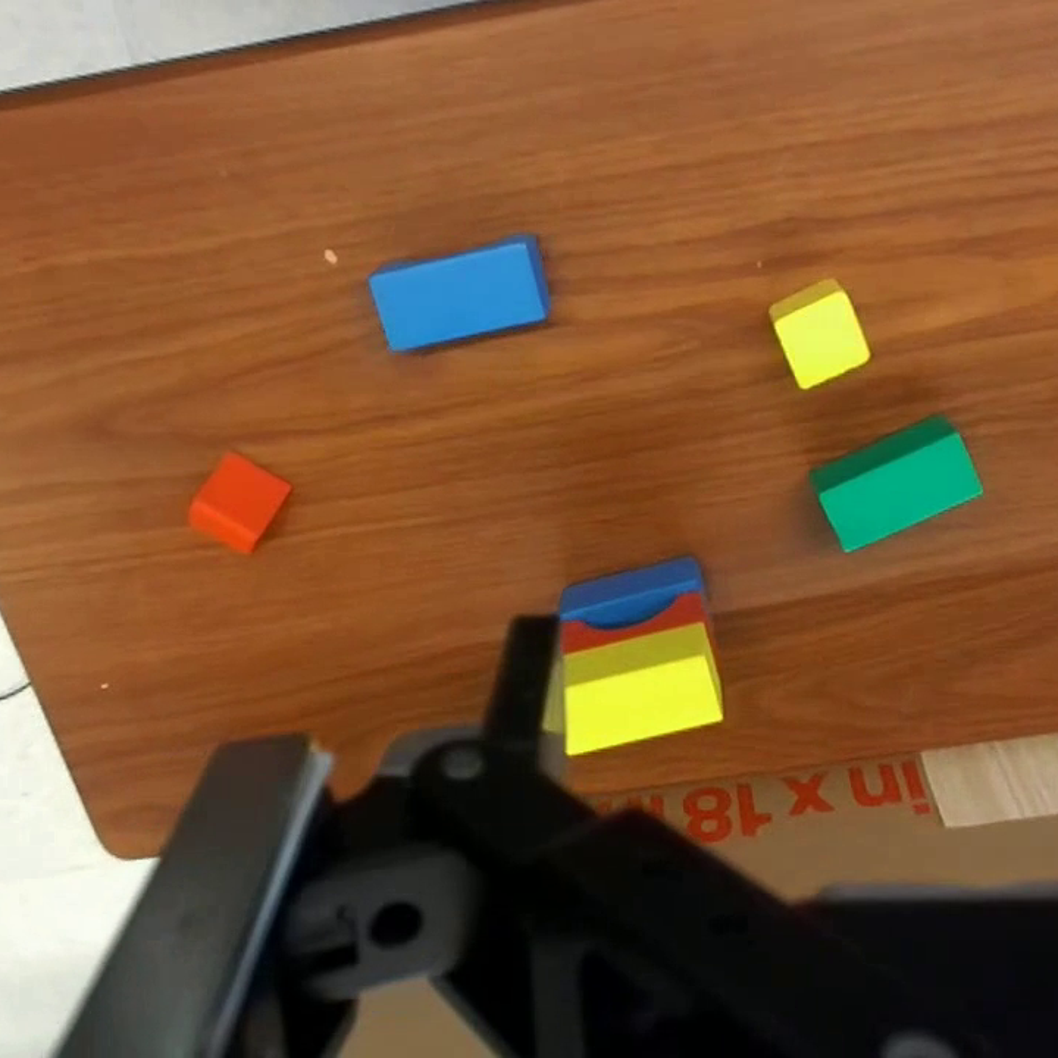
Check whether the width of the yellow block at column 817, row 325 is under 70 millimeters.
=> yes
